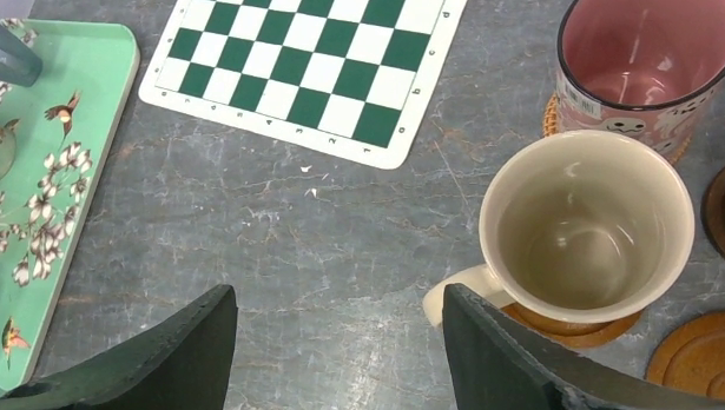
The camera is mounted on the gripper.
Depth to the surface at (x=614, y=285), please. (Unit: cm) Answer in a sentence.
The surface at (x=614, y=285) appears at a camera distance of 34.6 centimetres.
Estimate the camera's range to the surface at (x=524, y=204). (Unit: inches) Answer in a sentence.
In this image, the depth of the surface at (x=524, y=204) is roughly 11.8 inches.
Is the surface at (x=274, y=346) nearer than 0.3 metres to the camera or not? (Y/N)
N.
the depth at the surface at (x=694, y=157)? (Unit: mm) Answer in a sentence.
Relative to the camera, the surface at (x=694, y=157) sits at a depth of 365 millimetres.
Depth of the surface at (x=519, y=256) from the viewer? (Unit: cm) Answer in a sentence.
The surface at (x=519, y=256) is at a depth of 33.8 centimetres.
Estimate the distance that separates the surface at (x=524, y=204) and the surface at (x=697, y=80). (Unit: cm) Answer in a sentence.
The distance of the surface at (x=524, y=204) from the surface at (x=697, y=80) is about 12.8 centimetres.
